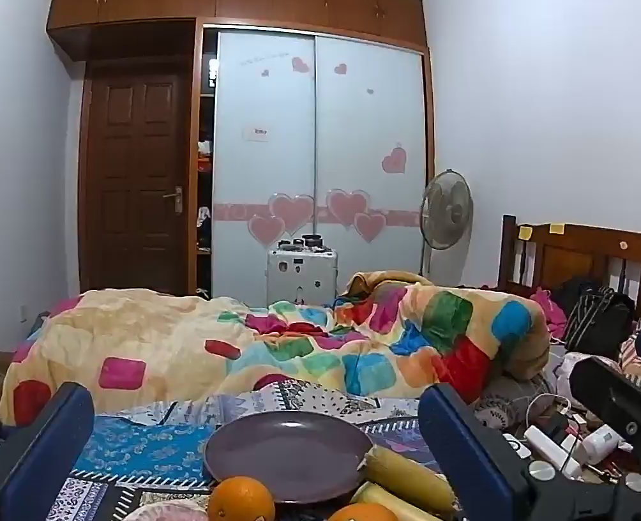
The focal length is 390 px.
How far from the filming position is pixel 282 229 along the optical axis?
235.1 centimetres

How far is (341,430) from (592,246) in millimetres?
1375

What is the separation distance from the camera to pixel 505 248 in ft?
5.98

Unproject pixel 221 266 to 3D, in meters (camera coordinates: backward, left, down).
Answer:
(-2.278, 0.587, 0.035)

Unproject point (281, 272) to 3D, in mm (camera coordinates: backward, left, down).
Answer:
(-2017, 198, 60)

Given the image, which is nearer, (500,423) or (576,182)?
(500,423)

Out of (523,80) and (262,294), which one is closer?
(523,80)

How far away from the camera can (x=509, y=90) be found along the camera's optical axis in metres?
1.73

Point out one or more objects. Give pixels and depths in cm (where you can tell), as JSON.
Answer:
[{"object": "empty purple plate", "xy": [288, 452], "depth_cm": 43.1}, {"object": "wooden headboard", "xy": [637, 258]}, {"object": "rumpled multicoloured quilt", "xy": [255, 347], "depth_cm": 82.2}]

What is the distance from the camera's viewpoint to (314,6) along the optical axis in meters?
2.20

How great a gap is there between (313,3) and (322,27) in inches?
7.78

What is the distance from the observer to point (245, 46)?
2171mm

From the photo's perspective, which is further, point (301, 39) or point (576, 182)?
point (301, 39)

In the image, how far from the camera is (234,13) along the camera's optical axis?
2074 mm

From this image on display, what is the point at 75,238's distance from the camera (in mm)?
2533

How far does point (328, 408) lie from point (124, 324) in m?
0.52

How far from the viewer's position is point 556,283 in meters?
1.49

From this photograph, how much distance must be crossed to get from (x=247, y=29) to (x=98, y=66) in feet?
4.17
